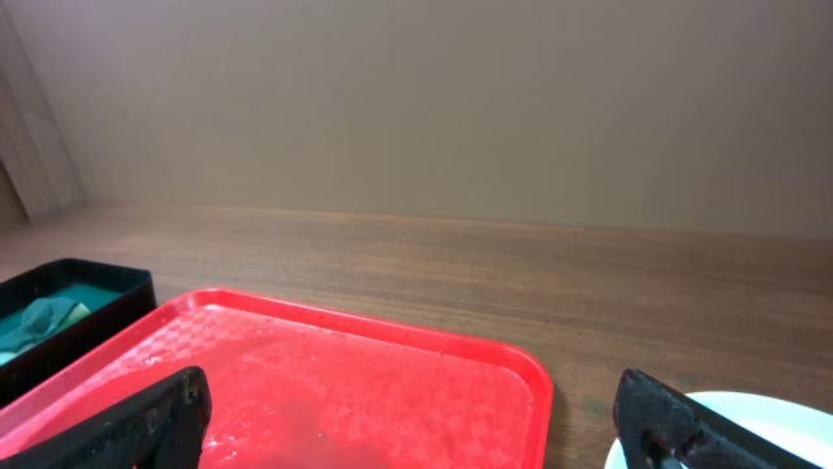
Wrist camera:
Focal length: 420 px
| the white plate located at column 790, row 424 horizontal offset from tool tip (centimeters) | right: 23 |
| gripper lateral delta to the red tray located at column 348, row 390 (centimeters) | left: 5 |
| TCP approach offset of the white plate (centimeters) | 12 |
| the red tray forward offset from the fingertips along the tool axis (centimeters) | 19 |
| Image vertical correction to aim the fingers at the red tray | down |
